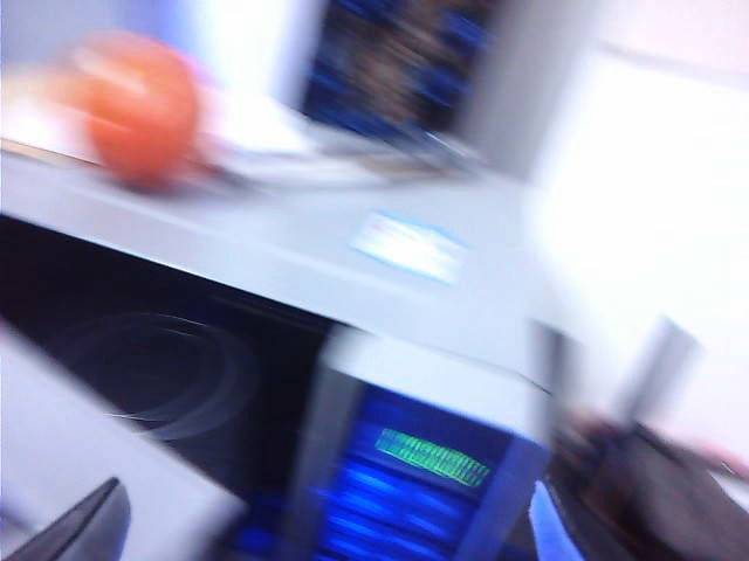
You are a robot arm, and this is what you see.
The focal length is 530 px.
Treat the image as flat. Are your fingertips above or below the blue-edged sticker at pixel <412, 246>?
Below
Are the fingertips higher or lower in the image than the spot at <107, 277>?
Lower
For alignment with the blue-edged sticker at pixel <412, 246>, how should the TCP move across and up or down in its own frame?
Right by 2.3 centimeters, then down by 6.8 centimeters
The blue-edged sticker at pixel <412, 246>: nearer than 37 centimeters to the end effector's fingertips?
Yep
